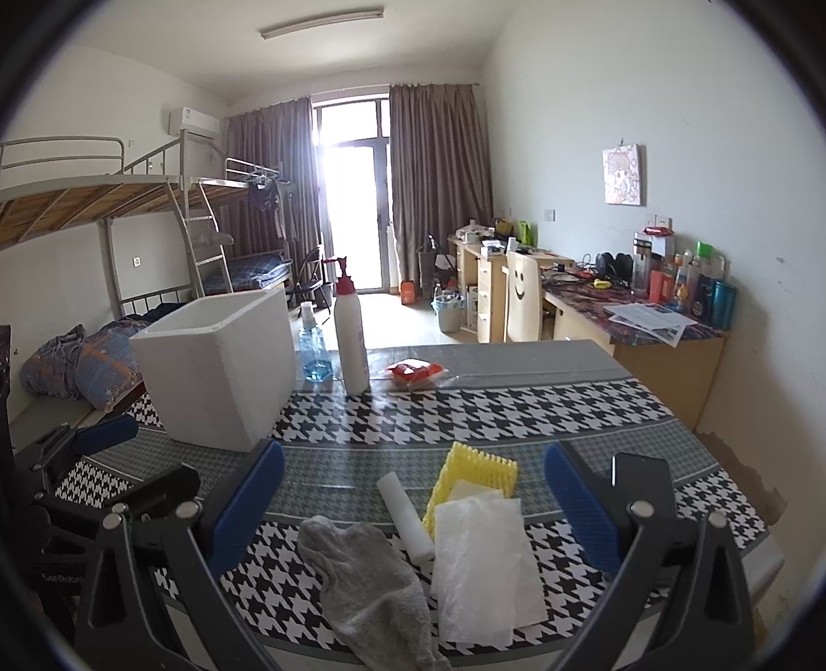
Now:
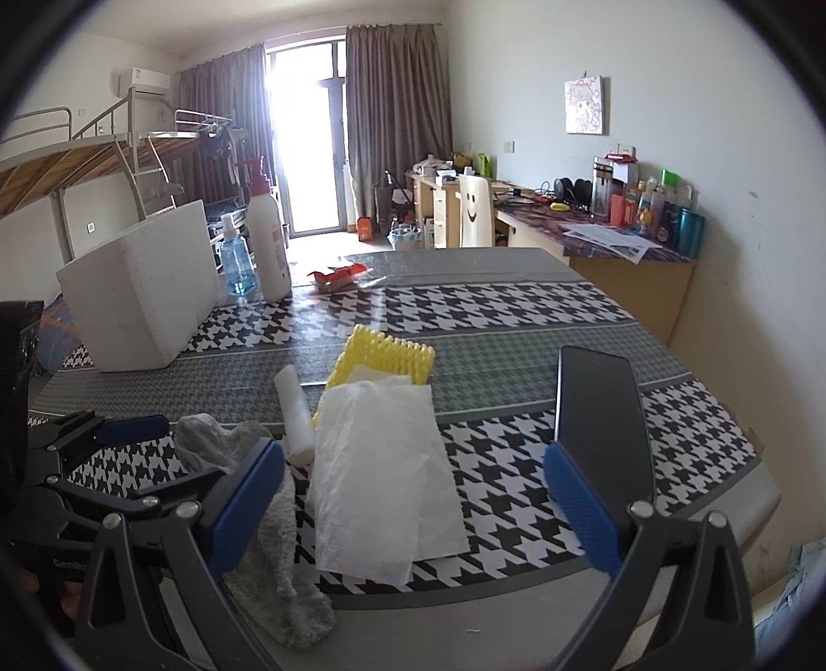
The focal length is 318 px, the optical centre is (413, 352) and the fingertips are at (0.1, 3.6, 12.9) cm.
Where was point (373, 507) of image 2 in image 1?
[486, 595]
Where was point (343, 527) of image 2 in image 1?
[468, 612]
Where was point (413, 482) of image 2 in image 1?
[511, 575]
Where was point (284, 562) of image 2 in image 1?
[425, 639]
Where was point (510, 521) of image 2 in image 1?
[575, 597]
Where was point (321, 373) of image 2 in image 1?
[418, 478]
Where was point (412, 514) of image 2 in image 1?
[511, 597]
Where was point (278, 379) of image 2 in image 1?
[381, 484]
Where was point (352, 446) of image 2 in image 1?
[470, 552]
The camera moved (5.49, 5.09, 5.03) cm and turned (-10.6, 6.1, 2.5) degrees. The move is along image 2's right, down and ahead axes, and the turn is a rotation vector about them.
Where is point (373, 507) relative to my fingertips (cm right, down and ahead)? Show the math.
Same point in image 1: (486, 595)
Lens distortion: too large to triangulate
Estimated depth ≈ 13.9 cm
Right of the camera ≈ -1.9 cm
Down from the camera ≈ 7.5 cm
From the fingertips = (right, down, depth) − fingertips = (-1.9, 7.5, 13.9) − (0.1, 3.6, 12.9) = (-2.0, 3.9, 1.0) cm
Is that point where the fingertips would close? no
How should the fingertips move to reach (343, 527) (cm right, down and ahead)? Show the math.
Same point in image 1: (468, 612)
Lens distortion: too large to triangulate
Estimated depth ≈ 12.6 cm
Right of the camera ≈ -3.2 cm
Down from the camera ≈ 8.0 cm
From the fingertips = (right, down, depth) − fingertips = (-3.2, 8.0, 12.6) − (0.1, 3.6, 12.9) = (-3.3, 4.4, -0.3) cm
Is that point where the fingertips would close? no
